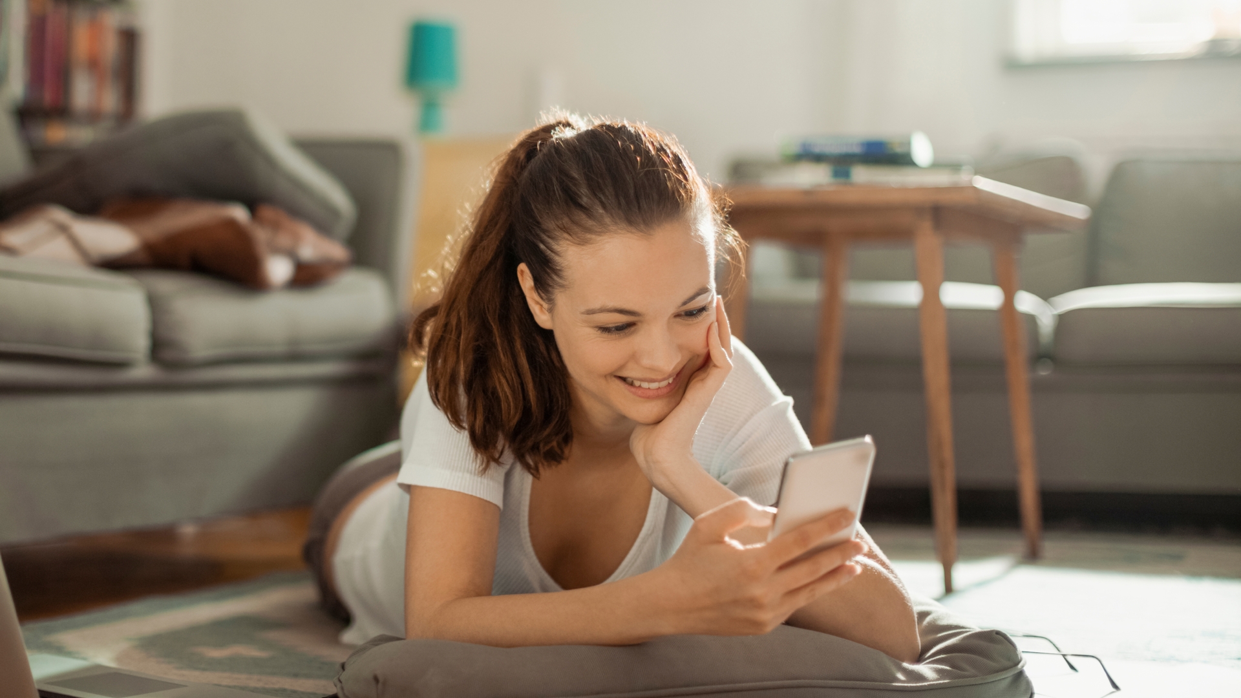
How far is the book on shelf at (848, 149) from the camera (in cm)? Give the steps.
Edges: (786, 145), (933, 150)
Real size ≈ 23.4 cm
Apparent size = √((933 - 786)² + (150 - 145)²) = 147 px
Focal length ≈ 1120 px
Distance from the camera = focal length · real size / apparent size = 1120 · 23.4 / 147 = 178.3 cm
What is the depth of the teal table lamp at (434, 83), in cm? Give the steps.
Edges: (431, 20), (431, 134)
Real size ≈ 37.6 cm
Apparent size = 134 - 20 = 114 px
Distance from the camera = focal length · real size / apparent size = 1120 · 37.6 / 114 = 369.4 cm
